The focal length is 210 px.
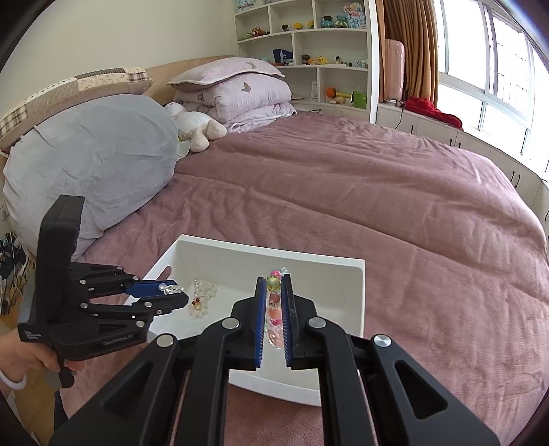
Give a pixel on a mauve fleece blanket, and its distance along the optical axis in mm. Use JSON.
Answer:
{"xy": [360, 192], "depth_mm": 494}

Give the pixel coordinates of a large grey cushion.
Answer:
(89, 165)

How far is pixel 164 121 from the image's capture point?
0.514 m

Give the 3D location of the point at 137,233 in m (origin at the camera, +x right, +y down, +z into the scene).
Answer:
(-0.370, 0.015, 0.484)

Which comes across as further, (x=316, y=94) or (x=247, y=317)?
(x=316, y=94)

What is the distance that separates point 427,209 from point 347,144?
1.649 feet

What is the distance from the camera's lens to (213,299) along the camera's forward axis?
34.1 centimetres

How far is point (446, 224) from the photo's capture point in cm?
37.7

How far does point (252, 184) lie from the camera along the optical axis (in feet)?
1.952

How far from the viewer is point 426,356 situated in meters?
0.206

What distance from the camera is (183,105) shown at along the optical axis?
102.3cm

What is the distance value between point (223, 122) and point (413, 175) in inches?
35.04

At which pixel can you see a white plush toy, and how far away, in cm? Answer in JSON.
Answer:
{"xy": [197, 125], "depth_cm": 84.5}

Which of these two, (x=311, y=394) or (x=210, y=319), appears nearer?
(x=311, y=394)

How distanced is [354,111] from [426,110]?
69.0cm

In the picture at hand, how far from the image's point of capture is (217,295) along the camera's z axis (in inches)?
13.58

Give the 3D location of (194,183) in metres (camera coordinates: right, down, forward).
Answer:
(-0.265, -0.147, 0.651)

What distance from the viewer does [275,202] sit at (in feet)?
1.708

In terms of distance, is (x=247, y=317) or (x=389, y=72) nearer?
(x=247, y=317)

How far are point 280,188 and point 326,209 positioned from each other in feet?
0.478
